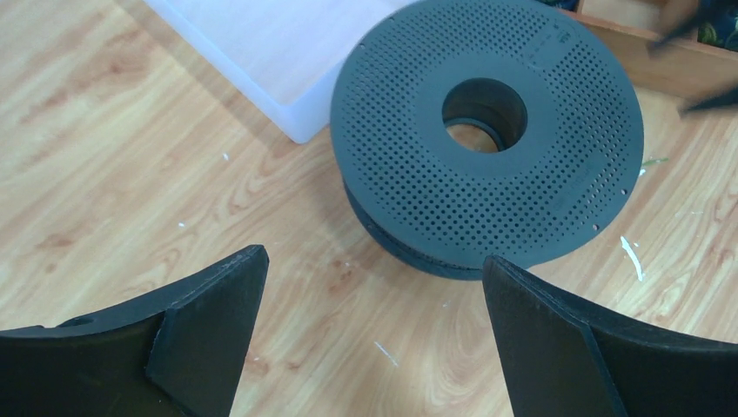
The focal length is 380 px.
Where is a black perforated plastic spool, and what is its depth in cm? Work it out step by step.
Position in the image: (459, 204)
Endpoints: (332, 139), (642, 139)
Size in pixels = 642 - 332 = 310 px
Actual size ~ 19.4 cm
Depth = focal length * actual size / size in pixels = 380 * 19.4 / 310 = 23.8 cm
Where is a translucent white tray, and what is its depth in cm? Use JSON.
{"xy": [278, 43], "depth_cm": 33.7}
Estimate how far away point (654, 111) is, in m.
0.311
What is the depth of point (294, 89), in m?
0.324
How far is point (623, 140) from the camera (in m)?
0.233
